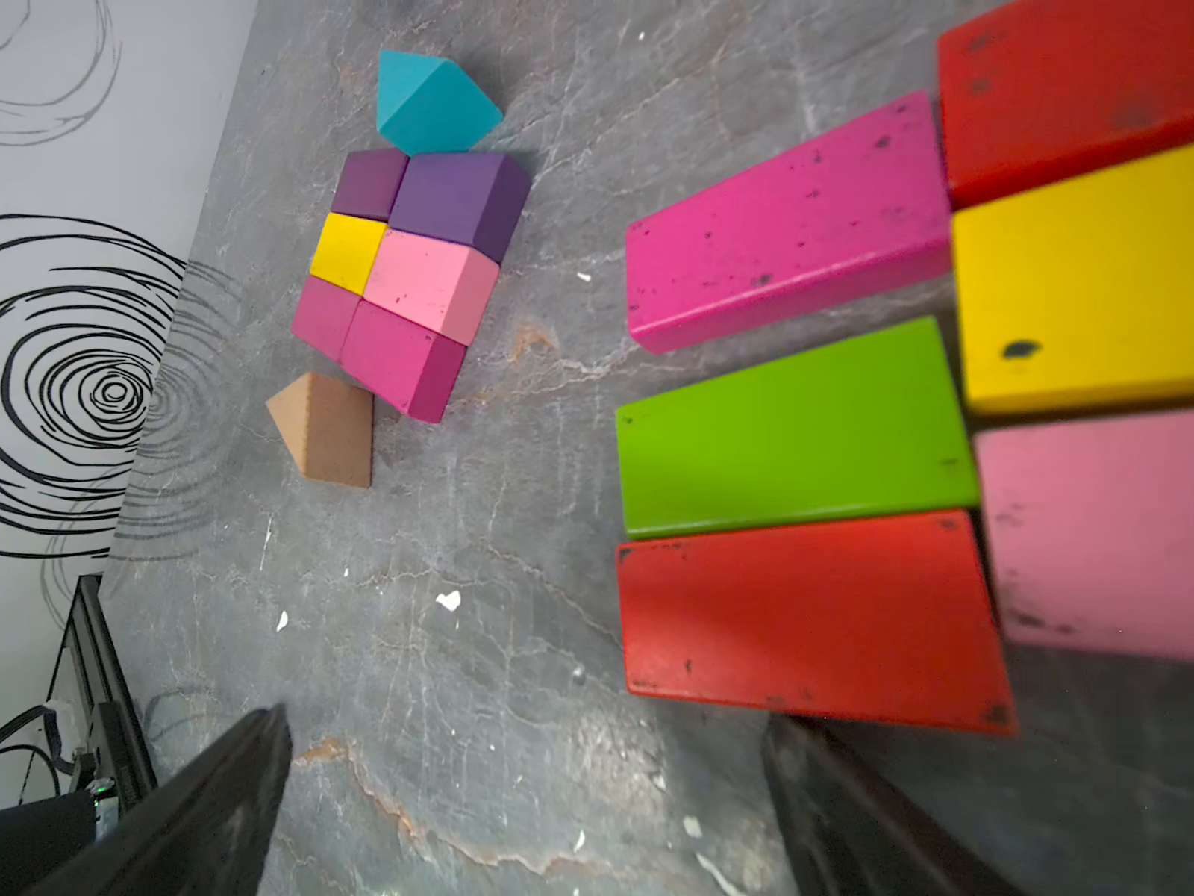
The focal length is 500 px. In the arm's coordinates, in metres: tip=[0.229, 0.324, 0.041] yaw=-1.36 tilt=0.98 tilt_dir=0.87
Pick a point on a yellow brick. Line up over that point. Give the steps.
Yellow brick: pixel (1107, 269)
Spot straight below the gripper: (625, 703)
Error right in the picture ≈ 0.088 m
Error up in the picture ≈ 0.066 m
Picture right, in the arm's axes = (cos(yaw), sin(yaw)) = (cos(-1.36), sin(-1.36)) = (0.209, -0.978)
Picture up, in the arm's axes = (-sin(yaw), cos(yaw)) = (0.978, 0.209)
Move = error right × picture right + error up × picture up = 0.088 × (0.209, -0.978) + 0.066 × (0.978, 0.209) = (0.083, -0.072) m
Goal = tip + move = (0.229, 0.324) + (0.083, -0.072) = (0.312, 0.252) m
Length of the move = √(0.083² + (-0.072)²) = 0.110 m
Lined up before moving (within 0.02 m)? 0.110 ≥ 0.02, so no
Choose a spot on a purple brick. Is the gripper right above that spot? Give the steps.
Purple brick: pixel (461, 191)
Spot straight below the gripper: (625, 703)
Error right in the picture ≈ -0.049 m
Error up in the picture ≈ 0.150 m
Picture right, in the arm's axes = (cos(yaw), sin(yaw)) = (cos(-1.36), sin(-1.36)) = (0.209, -0.978)
Picture up, in the arm's axes = (-sin(yaw), cos(yaw)) = (0.978, 0.209)
Move = error right × picture right + error up × picture up = -0.049 × (0.209, -0.978) + 0.150 × (0.978, 0.209) = (0.136, 0.079) m
Goal = tip + move = (0.229, 0.324) + (0.136, 0.079) = (0.365, 0.403) m
Length of the move = √(0.136² + 0.079²) = 0.157 m
Lined up (within 0.02 m)? 0.157 ≥ 0.02, so no
